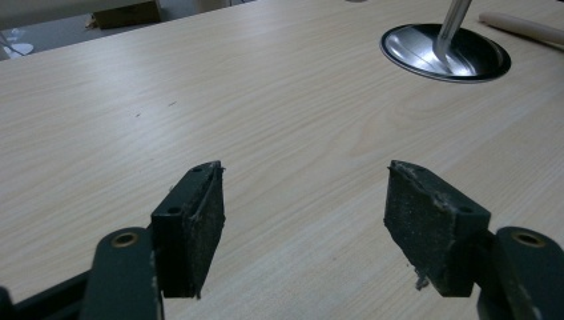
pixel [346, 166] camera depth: 21.8 centimetres.
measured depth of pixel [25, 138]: 23.9 centimetres.
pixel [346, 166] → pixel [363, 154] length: 2.0 centimetres.
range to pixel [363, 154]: 22.7 centimetres.
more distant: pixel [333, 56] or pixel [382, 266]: Pixel [333, 56].
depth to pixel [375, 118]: 25.9 centimetres.
